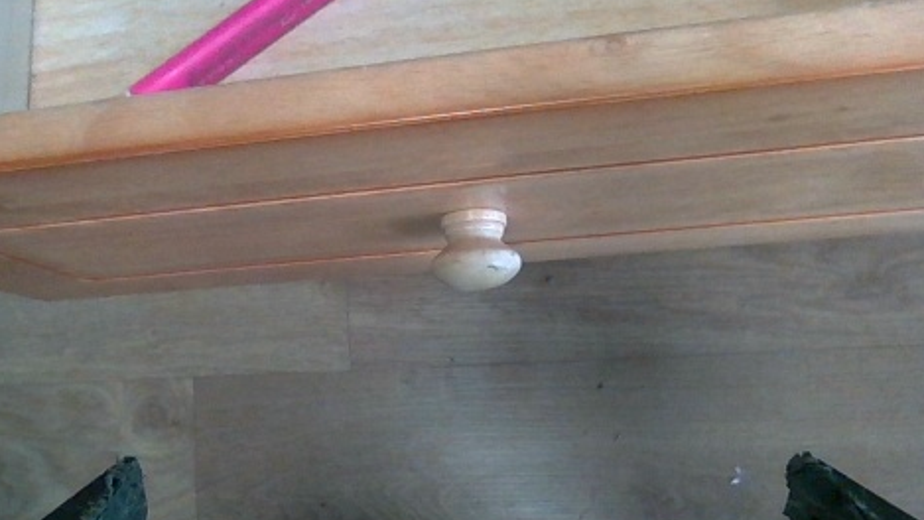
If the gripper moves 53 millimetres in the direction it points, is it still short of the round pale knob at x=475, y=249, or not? yes
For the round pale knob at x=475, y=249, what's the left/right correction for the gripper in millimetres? right 14 millimetres
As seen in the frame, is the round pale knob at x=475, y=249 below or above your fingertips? above
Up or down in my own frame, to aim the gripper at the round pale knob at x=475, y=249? down
